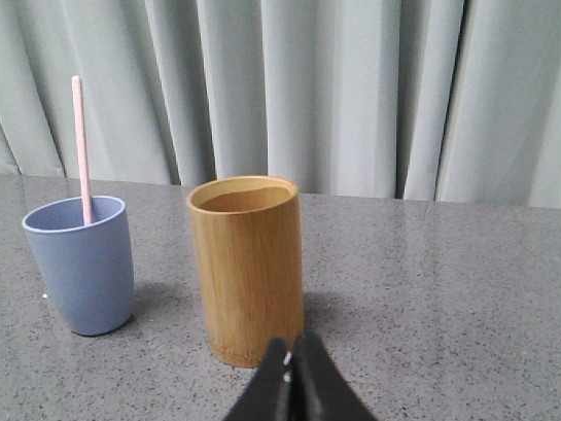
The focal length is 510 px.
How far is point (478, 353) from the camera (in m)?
0.389
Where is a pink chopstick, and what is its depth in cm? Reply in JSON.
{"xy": [77, 86], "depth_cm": 44.4}
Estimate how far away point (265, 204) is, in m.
0.404
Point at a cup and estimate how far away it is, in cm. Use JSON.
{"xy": [244, 216], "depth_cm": 33.2}
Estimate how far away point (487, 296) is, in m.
0.461
